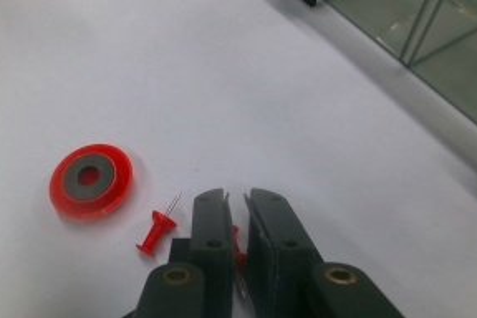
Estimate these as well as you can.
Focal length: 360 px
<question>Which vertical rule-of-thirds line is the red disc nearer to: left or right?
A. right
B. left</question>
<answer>B</answer>
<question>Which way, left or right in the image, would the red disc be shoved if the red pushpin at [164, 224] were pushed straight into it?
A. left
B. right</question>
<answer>A</answer>
